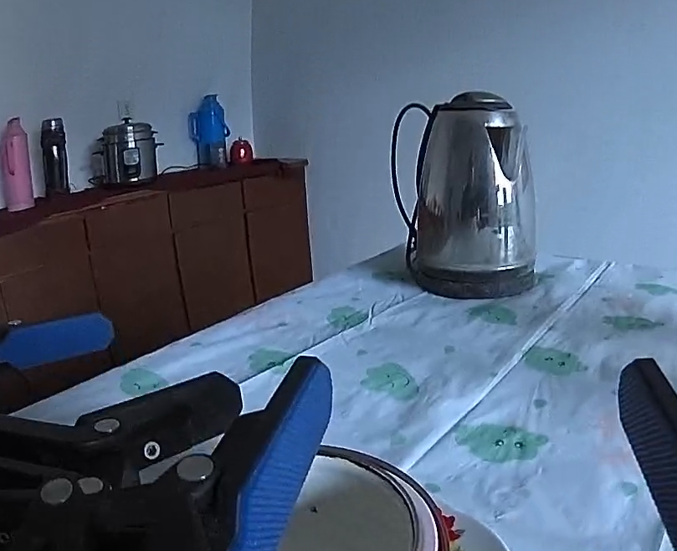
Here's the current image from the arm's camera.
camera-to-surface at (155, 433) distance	12 centimetres.
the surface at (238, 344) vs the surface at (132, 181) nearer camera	The surface at (238, 344).
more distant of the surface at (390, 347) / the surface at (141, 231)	The surface at (141, 231).
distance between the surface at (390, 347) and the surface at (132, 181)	179 centimetres.
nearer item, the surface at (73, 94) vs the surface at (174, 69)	The surface at (73, 94).
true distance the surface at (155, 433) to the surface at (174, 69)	261 centimetres.
